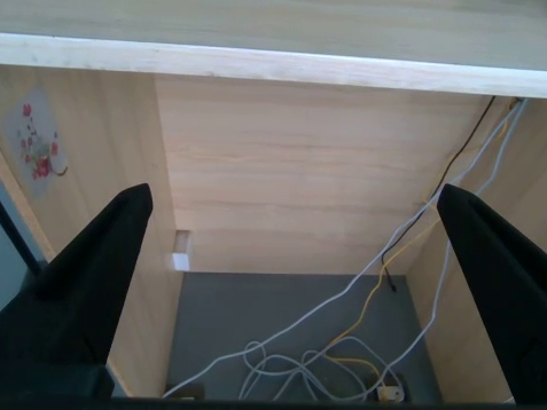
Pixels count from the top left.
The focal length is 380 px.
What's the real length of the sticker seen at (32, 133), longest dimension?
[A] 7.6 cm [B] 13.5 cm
A
